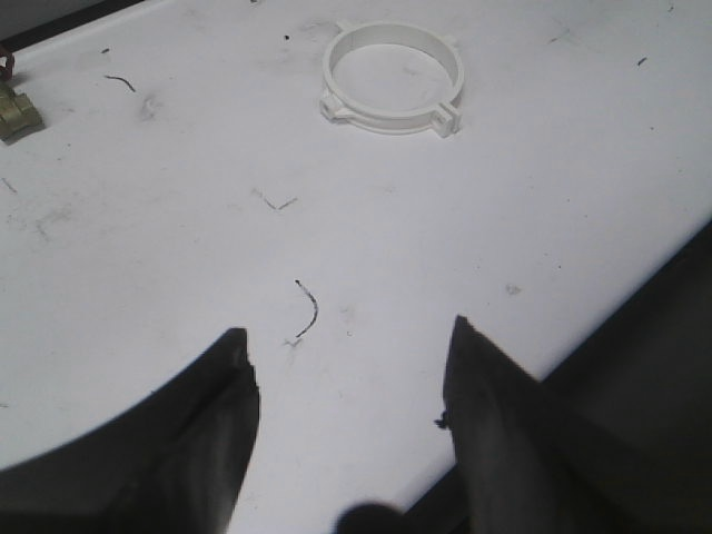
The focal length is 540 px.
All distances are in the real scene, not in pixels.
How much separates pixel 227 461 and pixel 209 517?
0.41 inches

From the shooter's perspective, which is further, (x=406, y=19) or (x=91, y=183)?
(x=406, y=19)

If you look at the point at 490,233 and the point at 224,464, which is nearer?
the point at 224,464

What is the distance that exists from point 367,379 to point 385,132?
210 mm

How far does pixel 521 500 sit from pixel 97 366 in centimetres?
32.0

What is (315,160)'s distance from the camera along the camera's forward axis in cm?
43.5

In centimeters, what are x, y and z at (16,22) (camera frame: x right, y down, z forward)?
(-30.0, -19.3, 48.3)

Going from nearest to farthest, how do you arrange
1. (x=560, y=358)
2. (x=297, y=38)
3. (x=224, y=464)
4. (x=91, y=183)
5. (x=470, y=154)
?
(x=224, y=464) → (x=560, y=358) → (x=91, y=183) → (x=470, y=154) → (x=297, y=38)

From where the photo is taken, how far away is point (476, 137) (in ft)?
1.499

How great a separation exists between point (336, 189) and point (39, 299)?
21.7 centimetres

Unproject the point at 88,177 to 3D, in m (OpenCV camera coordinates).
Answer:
(-0.203, -0.049, 0.416)

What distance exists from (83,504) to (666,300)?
40.7 cm

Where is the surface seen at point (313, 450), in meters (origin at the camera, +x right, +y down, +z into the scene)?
(-0.026, 0.121, 0.320)

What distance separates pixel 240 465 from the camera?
0.345ft

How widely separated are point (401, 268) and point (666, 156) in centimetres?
25.2

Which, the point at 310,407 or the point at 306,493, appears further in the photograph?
the point at 310,407

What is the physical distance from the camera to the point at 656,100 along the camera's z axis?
49.0 cm

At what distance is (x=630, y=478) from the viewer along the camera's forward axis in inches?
2.62

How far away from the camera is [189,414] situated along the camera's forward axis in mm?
82

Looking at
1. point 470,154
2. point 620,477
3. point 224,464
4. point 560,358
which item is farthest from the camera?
point 470,154

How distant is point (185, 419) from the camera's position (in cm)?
8.1

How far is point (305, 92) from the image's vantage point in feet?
1.560

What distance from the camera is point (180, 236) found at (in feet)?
1.288
